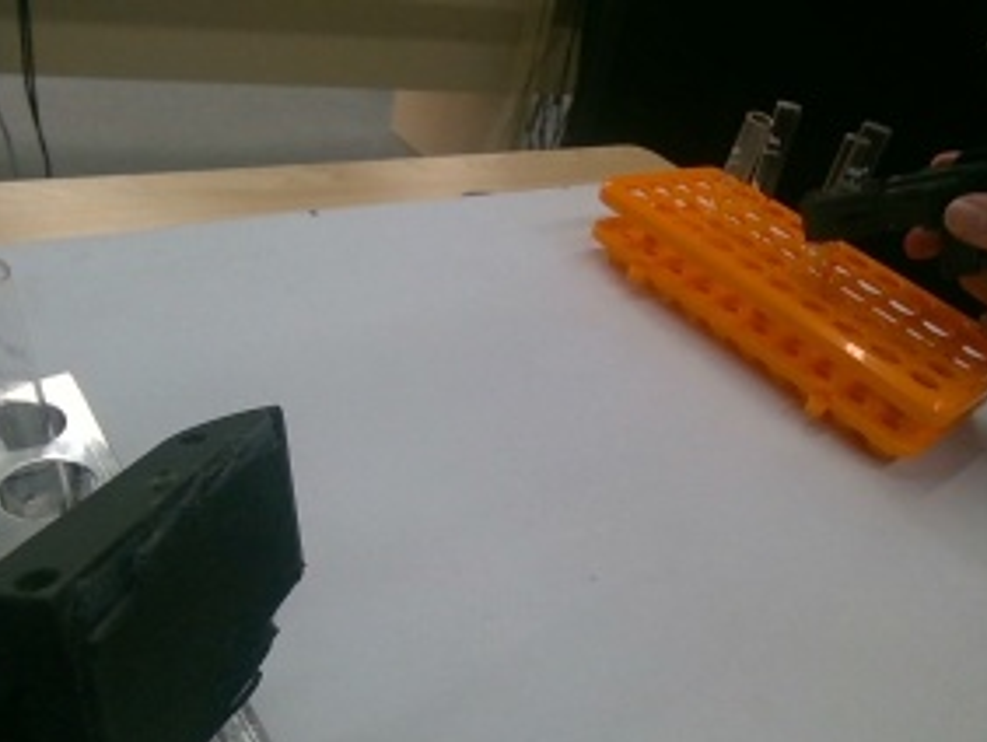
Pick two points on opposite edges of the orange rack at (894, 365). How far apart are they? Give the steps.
True size ≈ 24.3 cm
Edges: (602, 186), (967, 414)
Size in the image = √((967 − 602)² + (414 − 186)²) = 430 px
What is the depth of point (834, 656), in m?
0.29
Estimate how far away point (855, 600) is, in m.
0.31
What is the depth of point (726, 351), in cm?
43.9
